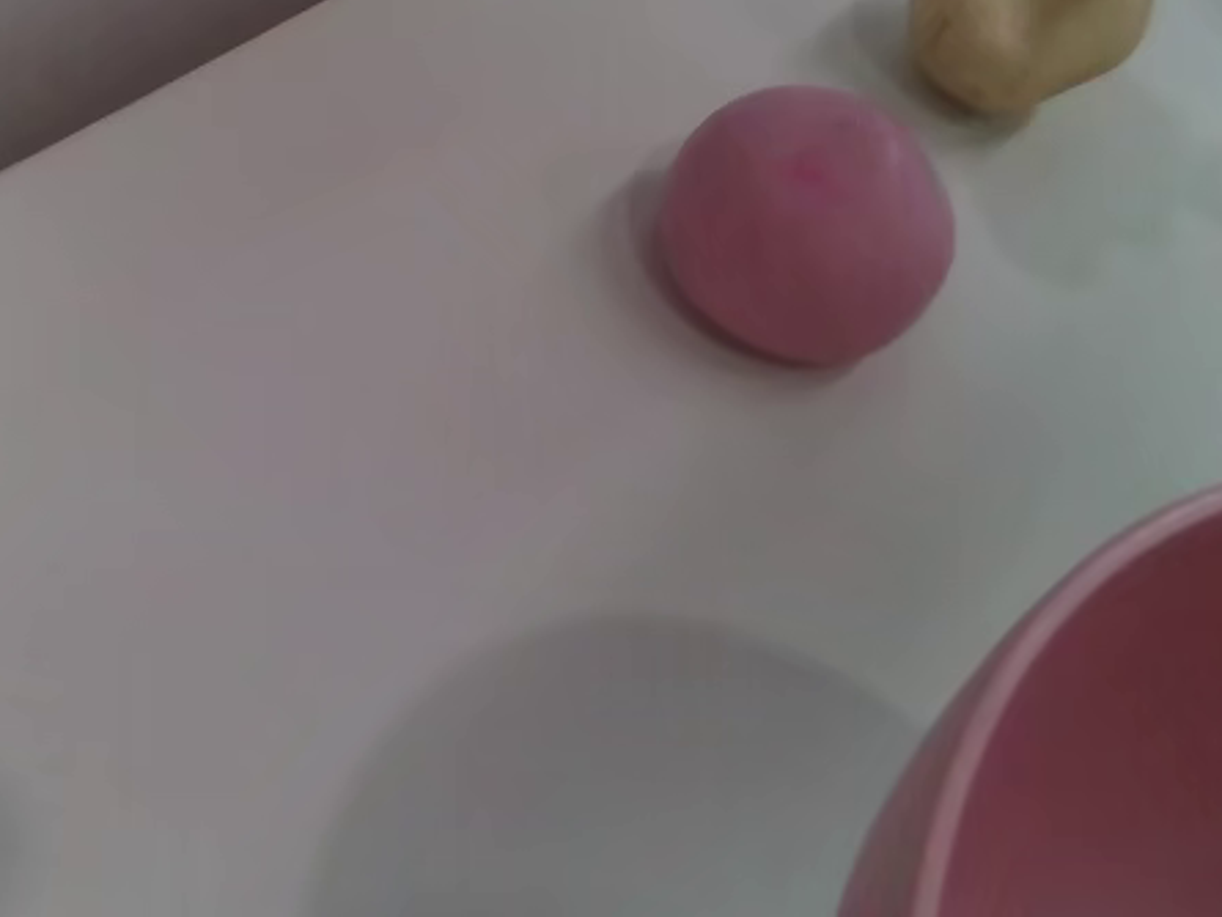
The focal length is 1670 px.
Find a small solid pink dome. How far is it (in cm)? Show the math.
Pixel: (808, 215)
Opposite edges: (692, 138), (921, 310)
Size in pixels = √((921 − 692)² + (310 − 138)²) = 286 px
Real size ≈ 6.2 cm
Distance from the camera = focal length × real size / size in pixels = 1670 × 6.2 / 286 = 36.2 cm
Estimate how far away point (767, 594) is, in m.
0.34
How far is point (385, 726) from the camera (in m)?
0.30
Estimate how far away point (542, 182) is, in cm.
40.1
